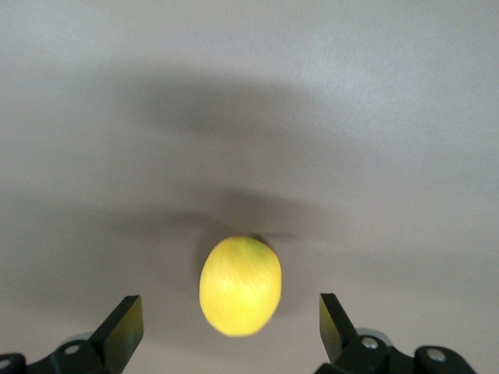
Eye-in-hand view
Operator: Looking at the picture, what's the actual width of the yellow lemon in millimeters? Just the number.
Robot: 57
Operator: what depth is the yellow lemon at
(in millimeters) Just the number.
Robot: 196
